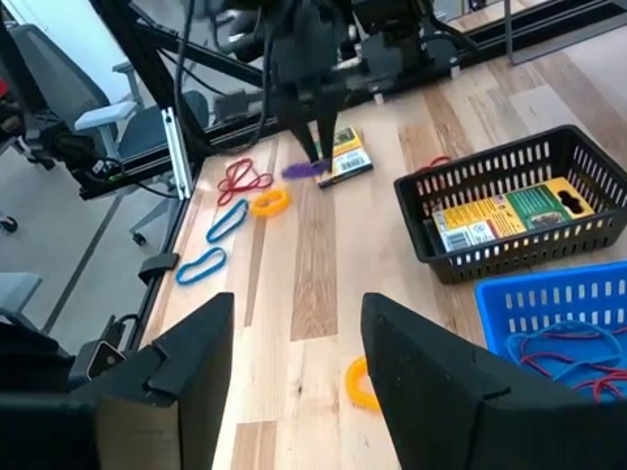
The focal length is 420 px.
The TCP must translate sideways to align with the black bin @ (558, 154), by 25.6 cm to the right.
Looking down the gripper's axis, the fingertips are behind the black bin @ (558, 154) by 28.0 cm.
